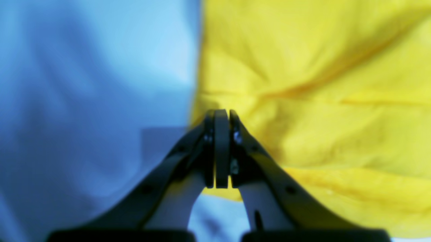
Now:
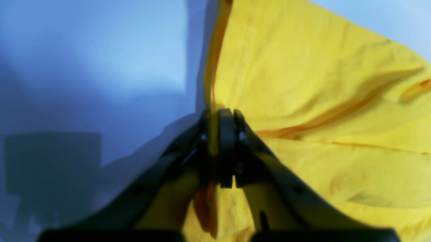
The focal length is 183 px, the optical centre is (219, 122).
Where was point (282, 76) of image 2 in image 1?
[274, 52]
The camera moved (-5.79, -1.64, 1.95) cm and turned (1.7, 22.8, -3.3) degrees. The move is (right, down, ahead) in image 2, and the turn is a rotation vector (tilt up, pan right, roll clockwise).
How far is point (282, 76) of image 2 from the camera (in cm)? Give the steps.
Match in image 1: (274, 52)
Lens distortion: small
Corrected for the turn = (274, 52) rotated by (-1.7, -22.8, 3.3) degrees = (203, 62)
Parallax in x = 203 - 282 = -79 px
Pixels from centre = 203 - 219 = -16 px
Depth = (focal length * move right - pixels from centre * move ahead) / parallax = (183 * (-5.79) - (-16) * 1.95) / (-79) = (-1059.57 - (-31.2)) / (-79) = -1028.37 / (-79) = 13.0 cm
